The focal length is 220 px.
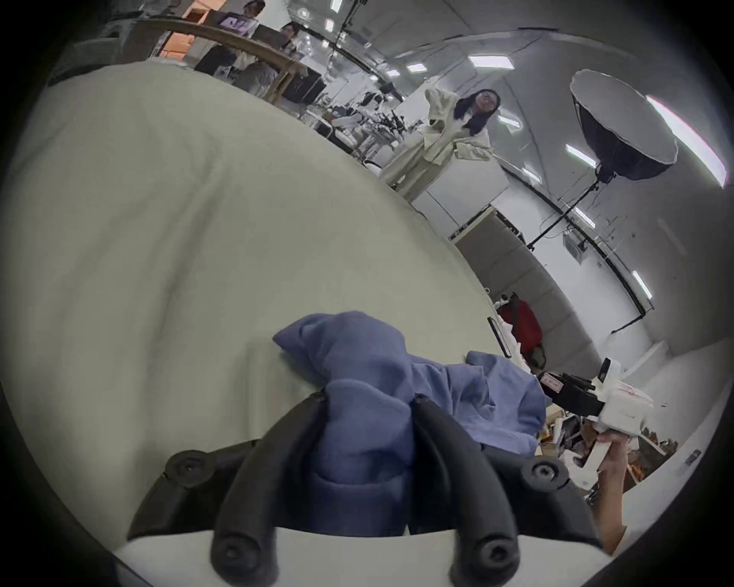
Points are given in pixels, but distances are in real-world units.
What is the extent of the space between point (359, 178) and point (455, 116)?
1276 millimetres

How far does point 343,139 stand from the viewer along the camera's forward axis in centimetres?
280.9

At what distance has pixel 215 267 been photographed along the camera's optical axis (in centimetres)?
11.5

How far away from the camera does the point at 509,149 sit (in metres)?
5.609

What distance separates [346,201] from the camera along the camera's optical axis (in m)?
0.371

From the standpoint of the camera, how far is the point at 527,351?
0.797 m

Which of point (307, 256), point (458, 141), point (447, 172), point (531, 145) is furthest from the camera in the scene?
point (531, 145)

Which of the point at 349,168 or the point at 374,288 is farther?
the point at 349,168

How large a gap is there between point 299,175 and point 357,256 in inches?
6.76

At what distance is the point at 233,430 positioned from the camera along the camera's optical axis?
7.1 centimetres

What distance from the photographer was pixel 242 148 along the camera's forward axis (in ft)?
0.751

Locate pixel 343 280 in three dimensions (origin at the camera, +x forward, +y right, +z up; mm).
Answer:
(209, -23, 13)

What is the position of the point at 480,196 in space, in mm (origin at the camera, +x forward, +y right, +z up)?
(2970, 1818, 1569)

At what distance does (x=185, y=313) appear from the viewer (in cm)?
8.5

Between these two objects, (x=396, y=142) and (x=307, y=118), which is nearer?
(x=307, y=118)

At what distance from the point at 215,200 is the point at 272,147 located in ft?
0.786

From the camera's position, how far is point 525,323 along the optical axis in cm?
80.7

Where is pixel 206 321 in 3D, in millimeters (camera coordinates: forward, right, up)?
(92, -83, -14)

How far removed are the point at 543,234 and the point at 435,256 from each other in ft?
4.611

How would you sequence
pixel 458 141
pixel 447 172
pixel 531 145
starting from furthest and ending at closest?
pixel 531 145, pixel 447 172, pixel 458 141

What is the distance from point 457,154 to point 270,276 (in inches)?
68.77

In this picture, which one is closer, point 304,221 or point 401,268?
point 304,221

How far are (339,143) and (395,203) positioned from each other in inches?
116.72
